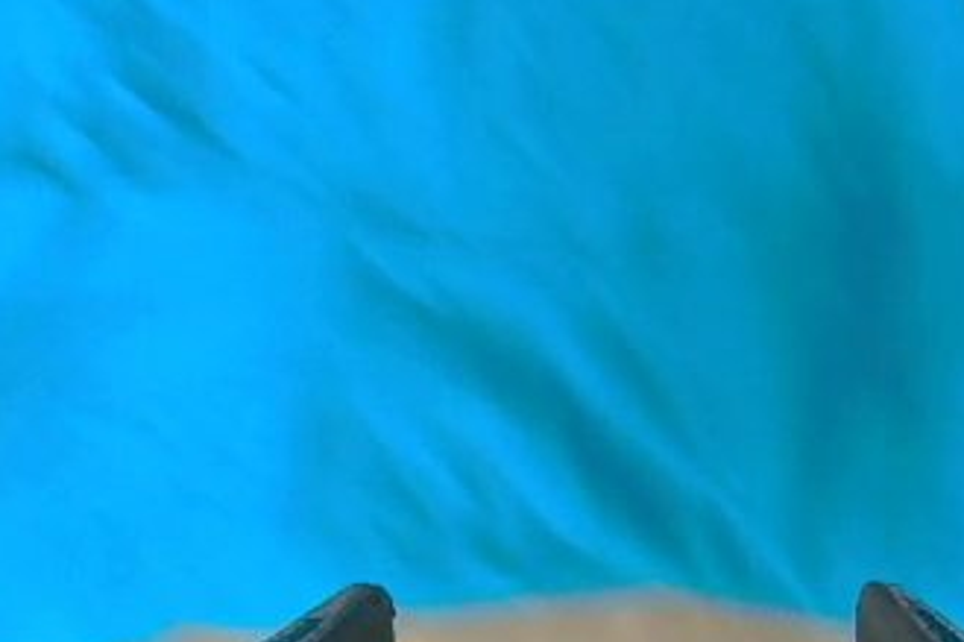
- How far apart sideways are the gripper tips and the cloth at column 452, row 171, and in what direction? I need it in centimetres.
- Left: 3.6 cm
- How far must I push the gripper forward so the fingertips line up with the cloth at column 452, row 171? I need it in centimetres.
- Around 11.1 cm
